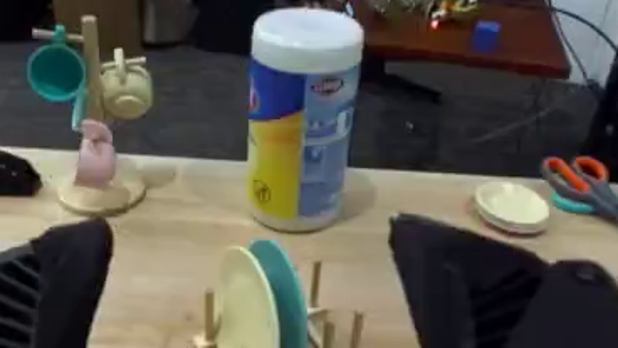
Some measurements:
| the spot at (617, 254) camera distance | 27.3 in. |
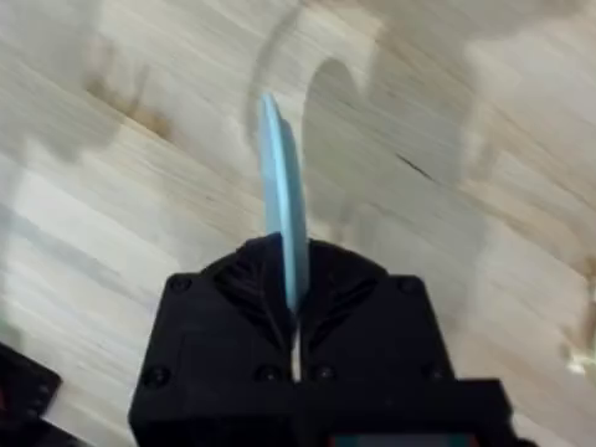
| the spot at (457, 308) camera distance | 15.4 in. |
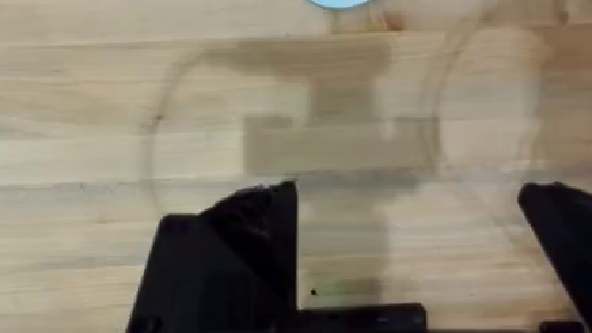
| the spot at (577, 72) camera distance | 19.8 in. |
